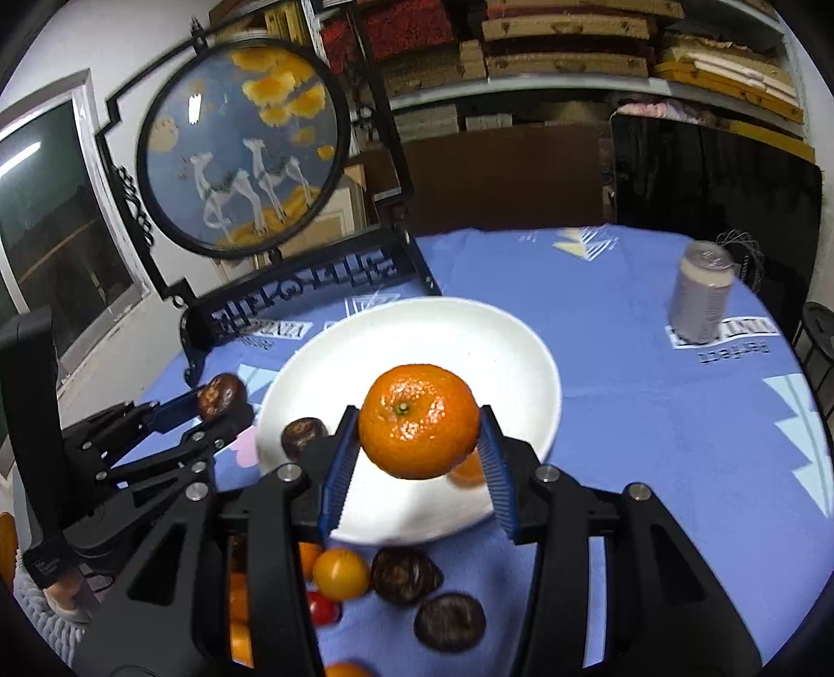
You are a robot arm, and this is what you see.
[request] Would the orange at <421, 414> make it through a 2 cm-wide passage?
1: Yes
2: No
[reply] 2
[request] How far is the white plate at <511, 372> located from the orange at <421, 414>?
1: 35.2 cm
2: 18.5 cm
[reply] 2
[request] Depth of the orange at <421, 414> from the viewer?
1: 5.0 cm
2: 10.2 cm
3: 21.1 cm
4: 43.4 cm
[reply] 2
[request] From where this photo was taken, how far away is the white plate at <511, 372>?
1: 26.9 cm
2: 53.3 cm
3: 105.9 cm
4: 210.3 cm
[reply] 1
